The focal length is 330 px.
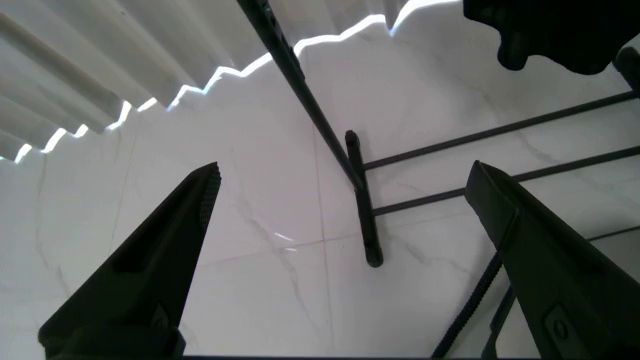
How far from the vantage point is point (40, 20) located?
103.0 centimetres

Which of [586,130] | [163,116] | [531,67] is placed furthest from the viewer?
[163,116]

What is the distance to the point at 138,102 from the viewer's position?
1359mm

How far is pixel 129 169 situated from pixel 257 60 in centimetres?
64.2

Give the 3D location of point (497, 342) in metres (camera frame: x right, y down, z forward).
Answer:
(0.368, 0.329, 0.658)

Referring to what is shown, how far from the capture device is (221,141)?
114.8 cm

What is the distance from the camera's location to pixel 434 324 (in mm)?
708

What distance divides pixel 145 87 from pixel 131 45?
0.171 metres

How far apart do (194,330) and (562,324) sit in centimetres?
92.1

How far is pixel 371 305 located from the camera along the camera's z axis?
0.765 m

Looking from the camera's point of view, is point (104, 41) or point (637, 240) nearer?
point (637, 240)

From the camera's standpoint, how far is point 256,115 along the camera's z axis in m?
1.147

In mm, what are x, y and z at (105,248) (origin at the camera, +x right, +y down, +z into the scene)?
(-722, 229, 1103)

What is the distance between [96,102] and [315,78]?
91.3cm

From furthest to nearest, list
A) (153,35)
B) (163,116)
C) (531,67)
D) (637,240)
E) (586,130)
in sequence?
(163,116) → (153,35) → (531,67) → (586,130) → (637,240)

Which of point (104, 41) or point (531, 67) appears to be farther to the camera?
point (104, 41)

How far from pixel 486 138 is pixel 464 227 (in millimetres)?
252

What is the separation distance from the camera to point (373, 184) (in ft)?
2.956

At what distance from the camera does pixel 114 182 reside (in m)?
1.234

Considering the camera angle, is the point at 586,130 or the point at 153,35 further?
the point at 153,35

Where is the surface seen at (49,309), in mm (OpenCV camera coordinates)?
(-889, 426, 1073)

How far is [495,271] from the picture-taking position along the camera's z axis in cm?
70.4

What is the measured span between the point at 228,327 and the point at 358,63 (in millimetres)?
901
